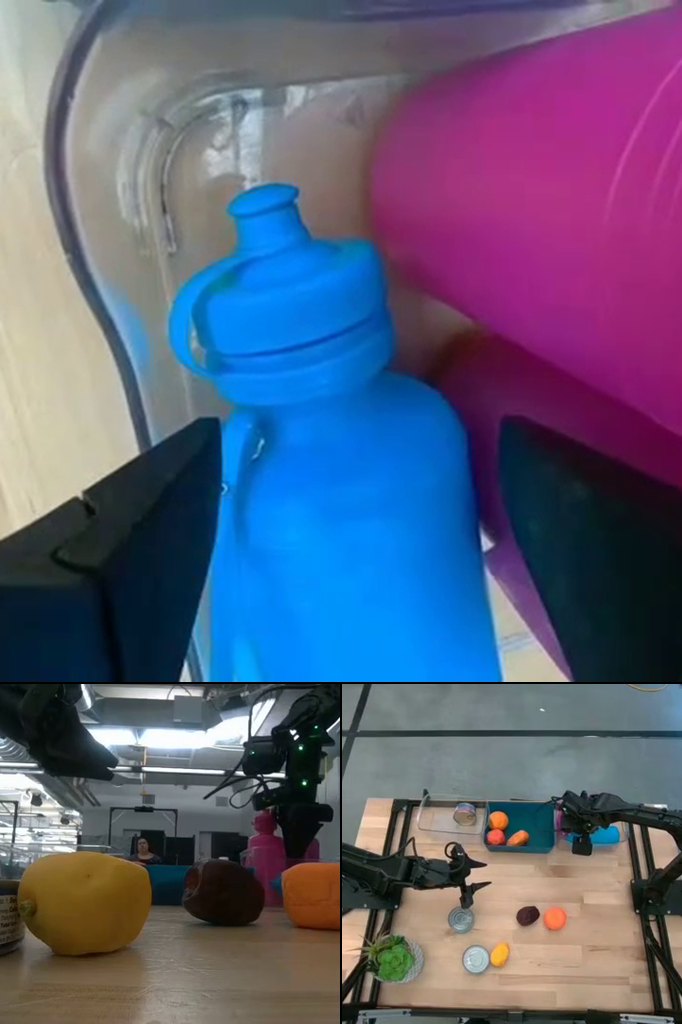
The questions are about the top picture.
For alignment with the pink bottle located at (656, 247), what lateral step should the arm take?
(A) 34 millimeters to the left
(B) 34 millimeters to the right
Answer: B
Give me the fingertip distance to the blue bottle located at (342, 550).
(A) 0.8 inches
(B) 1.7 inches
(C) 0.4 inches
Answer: A
